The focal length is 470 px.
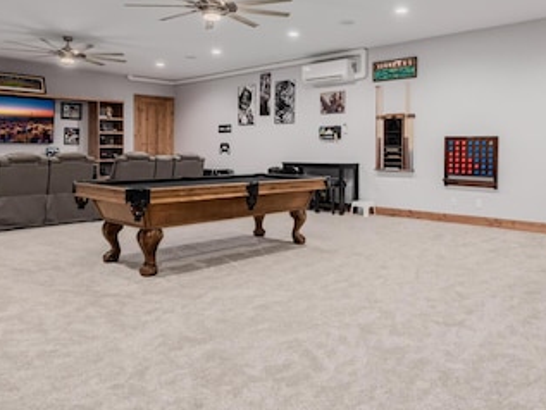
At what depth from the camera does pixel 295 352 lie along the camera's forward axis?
275cm

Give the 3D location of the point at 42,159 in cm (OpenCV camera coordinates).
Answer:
(-318, -69, 725)

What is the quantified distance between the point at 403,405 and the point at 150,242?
9.27 ft

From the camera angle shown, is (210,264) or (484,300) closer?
(484,300)

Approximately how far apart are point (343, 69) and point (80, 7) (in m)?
4.25

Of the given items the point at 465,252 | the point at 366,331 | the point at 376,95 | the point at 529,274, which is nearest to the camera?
the point at 366,331

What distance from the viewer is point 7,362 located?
2.85 m

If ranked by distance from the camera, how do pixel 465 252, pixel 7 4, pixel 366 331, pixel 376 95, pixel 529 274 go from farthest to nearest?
pixel 376 95
pixel 7 4
pixel 465 252
pixel 529 274
pixel 366 331

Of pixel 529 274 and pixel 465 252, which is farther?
pixel 465 252

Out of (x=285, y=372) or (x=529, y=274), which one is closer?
(x=285, y=372)

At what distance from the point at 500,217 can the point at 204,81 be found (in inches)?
324

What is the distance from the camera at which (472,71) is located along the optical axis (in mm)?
6791

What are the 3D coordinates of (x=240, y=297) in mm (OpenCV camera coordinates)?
(-215, 687, 3769)

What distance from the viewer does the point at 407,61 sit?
24.9ft

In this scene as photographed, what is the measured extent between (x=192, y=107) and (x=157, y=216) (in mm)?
8719

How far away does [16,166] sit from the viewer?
7065mm

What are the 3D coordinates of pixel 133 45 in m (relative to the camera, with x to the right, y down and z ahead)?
(-2.48, -2.95, 8.88)

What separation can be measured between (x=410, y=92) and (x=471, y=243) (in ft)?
10.4

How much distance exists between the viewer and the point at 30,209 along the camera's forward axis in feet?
23.8

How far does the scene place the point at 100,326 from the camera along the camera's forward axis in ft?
10.8

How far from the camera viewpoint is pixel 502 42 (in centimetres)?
640

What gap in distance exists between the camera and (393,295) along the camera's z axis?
12.1ft

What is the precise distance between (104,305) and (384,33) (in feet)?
18.8
